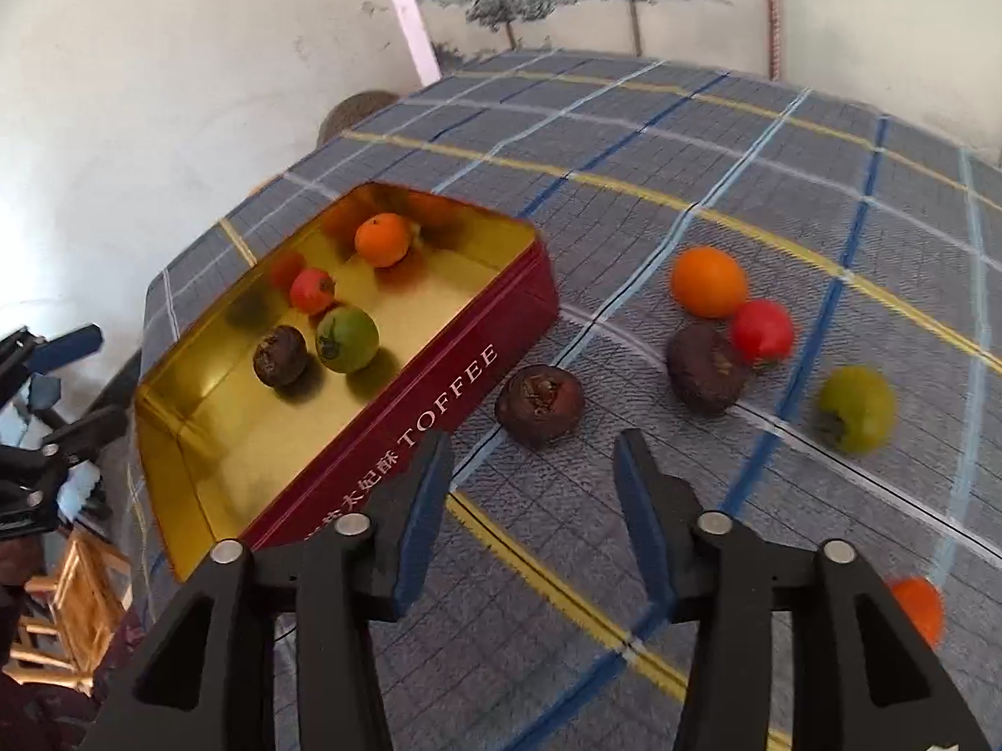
> Rotate the picture so its right edge becomes the top. Is the orange fruit seen at (706,281) now below or above the green fruit seen at (346,333)?
(A) below (B) above
(B) above
> Which way do you tap the dark brown wrinkled fruit seen at (540,403), right or left in this view, to open the gap between it and the orange fruit seen at (706,281)?
(A) left (B) right
(A) left
> Which direction should a lid resting on the dark brown wrinkled fruit seen at (540,403) be shifted in the image to cover the green fruit seen at (346,333) instead, left or right?
(A) right (B) left
(B) left
